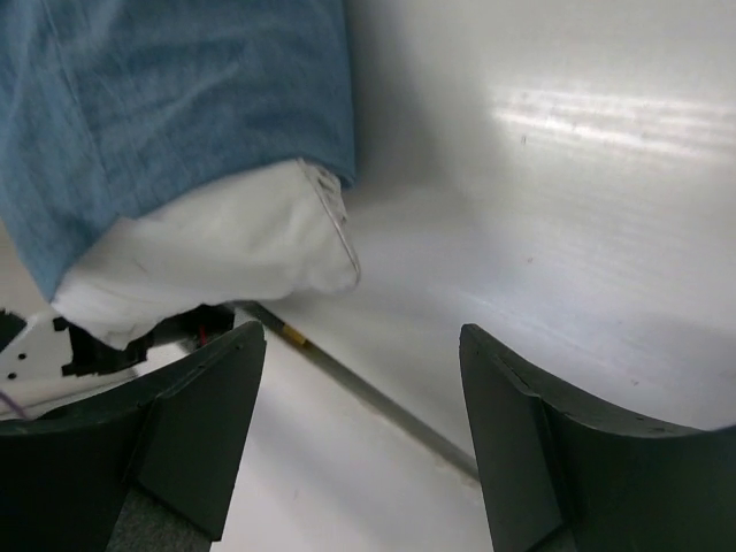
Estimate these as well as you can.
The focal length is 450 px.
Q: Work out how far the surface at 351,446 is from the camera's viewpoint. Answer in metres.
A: Estimated at 0.380m.
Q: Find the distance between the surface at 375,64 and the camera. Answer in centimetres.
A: It's roughly 29.9cm from the lens.
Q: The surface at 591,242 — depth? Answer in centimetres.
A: About 22.4cm.
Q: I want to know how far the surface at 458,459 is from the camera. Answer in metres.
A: Around 0.304m.
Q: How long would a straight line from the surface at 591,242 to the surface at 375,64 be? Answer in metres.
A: 0.180m or so.
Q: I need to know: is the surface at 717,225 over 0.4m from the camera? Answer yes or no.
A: No
